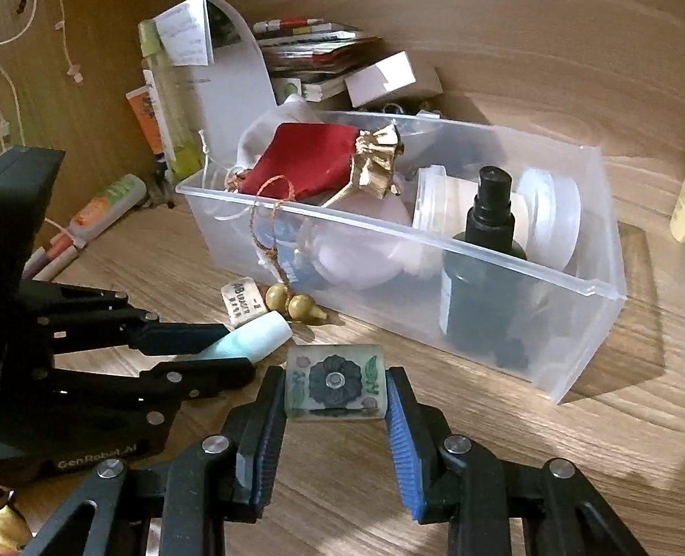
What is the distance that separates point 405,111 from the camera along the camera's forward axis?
298 millimetres

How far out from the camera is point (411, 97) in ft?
0.99

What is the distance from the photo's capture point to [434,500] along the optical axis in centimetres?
6.1

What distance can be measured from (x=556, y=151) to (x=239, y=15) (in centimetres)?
26.7

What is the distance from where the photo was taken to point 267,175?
0.638ft

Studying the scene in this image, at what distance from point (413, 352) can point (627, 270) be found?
0.607 feet

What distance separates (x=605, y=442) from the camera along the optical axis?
122mm

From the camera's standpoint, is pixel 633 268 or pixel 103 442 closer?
pixel 103 442

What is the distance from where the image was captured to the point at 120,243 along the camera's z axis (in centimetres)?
31.2

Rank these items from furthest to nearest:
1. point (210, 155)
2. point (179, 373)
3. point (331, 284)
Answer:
point (210, 155) → point (331, 284) → point (179, 373)

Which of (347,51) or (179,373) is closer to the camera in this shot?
(179,373)

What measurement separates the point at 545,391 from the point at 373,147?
15.6cm

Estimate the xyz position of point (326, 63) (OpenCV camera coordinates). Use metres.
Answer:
(-0.013, -0.191, 0.274)

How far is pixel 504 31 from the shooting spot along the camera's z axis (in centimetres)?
24.4

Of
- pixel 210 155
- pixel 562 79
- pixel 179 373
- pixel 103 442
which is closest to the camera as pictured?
pixel 103 442

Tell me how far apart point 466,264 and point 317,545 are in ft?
0.42

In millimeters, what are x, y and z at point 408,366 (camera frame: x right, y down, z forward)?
(34, 45, 176)

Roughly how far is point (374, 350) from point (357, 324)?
0.270 ft

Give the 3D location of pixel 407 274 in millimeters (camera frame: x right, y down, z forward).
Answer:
(28, -2, 153)

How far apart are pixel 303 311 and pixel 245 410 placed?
0.11 m

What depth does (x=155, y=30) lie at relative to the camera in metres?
0.27

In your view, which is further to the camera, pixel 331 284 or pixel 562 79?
pixel 562 79

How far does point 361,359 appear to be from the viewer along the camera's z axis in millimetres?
116
